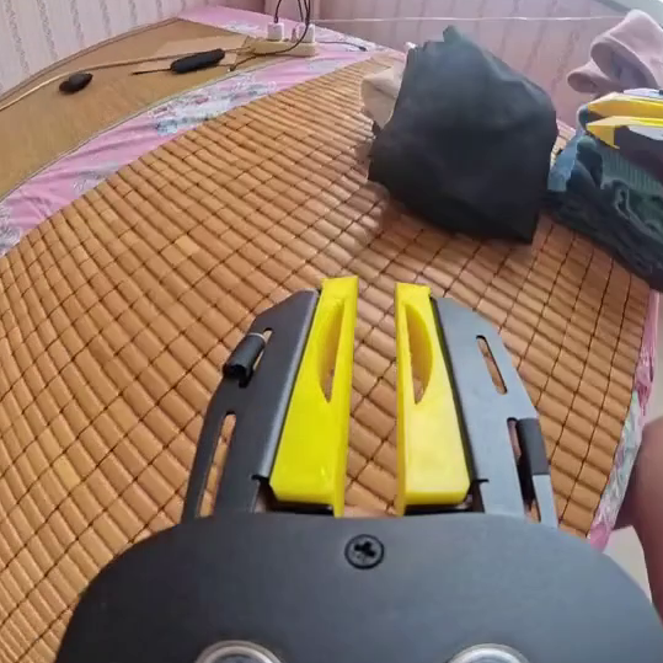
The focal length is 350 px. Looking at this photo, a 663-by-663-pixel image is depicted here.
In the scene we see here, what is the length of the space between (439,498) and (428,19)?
1.841 meters

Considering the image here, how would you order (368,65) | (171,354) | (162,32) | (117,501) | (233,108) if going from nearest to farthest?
(117,501), (171,354), (233,108), (368,65), (162,32)

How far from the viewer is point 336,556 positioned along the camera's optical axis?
5.1cm

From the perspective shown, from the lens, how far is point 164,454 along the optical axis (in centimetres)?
34.8

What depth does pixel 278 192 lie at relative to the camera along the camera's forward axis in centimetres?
54.3

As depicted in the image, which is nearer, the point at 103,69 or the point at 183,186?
the point at 183,186

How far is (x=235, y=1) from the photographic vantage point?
131.6cm

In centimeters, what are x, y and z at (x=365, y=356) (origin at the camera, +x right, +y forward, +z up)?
(3.9, 40.1, -2.9)

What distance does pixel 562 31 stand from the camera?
814 millimetres

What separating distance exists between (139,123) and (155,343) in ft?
1.940

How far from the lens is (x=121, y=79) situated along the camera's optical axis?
2.587 feet

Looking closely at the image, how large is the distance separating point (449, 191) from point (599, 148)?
28.3 cm

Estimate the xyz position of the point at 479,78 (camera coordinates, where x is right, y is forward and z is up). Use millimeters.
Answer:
(230, 423, 404)

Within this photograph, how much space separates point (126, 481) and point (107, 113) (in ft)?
2.826

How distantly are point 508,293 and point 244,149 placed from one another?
539 millimetres

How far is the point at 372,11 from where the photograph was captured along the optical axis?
1241mm

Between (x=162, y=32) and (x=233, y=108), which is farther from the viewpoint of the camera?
(x=162, y=32)

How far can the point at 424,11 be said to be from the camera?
3.633 feet

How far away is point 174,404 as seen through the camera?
1.235ft

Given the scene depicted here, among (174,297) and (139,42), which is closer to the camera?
(174,297)

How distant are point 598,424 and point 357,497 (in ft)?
1.009

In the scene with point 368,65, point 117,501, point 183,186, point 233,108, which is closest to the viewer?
point 117,501

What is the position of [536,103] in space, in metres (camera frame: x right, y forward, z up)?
(0.346, 0.435, 0.383)
